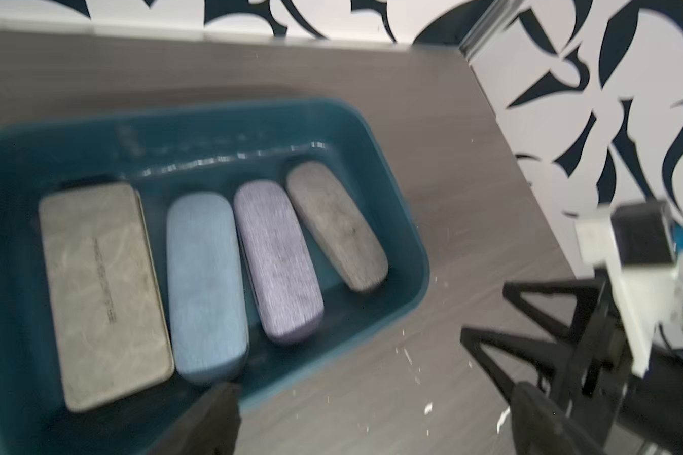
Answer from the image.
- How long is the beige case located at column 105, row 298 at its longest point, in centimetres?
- 15.6 cm.
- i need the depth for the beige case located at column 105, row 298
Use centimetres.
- 25.4 cm.
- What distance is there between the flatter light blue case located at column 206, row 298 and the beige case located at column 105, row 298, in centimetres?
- 6.9 cm.
